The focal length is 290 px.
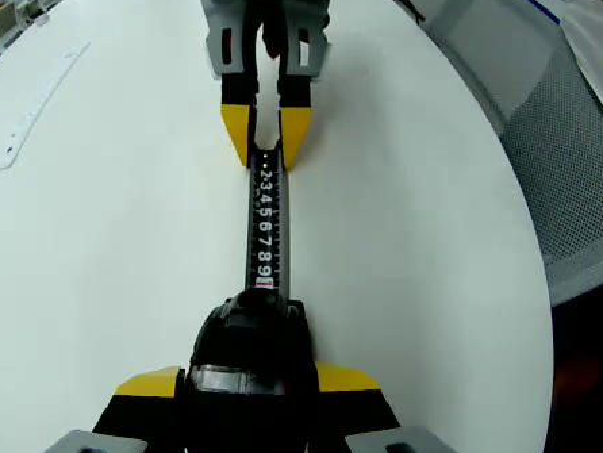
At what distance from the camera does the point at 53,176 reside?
0.688ft

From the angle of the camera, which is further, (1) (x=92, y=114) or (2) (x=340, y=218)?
(1) (x=92, y=114)

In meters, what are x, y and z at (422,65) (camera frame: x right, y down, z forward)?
(0.162, -0.202, 0.302)

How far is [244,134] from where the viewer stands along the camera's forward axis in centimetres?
19.4

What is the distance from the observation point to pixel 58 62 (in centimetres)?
32.3

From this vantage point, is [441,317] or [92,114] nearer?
[441,317]

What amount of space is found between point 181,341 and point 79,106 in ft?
1.045

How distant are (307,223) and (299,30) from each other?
0.135m

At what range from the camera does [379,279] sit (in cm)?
18.4

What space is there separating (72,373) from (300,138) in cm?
24.3

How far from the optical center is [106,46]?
32.6 cm

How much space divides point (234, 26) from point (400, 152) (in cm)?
16.6

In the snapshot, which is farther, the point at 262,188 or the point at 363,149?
the point at 363,149

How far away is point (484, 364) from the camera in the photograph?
160 millimetres

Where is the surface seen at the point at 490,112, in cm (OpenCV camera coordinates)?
(24.0, -13.7, 27.9)

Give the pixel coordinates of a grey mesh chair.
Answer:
[586,184]

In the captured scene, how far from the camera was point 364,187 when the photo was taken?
0.215 meters

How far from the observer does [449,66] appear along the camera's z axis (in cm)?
31.0

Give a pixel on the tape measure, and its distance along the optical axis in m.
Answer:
(249,414), 0.076 m
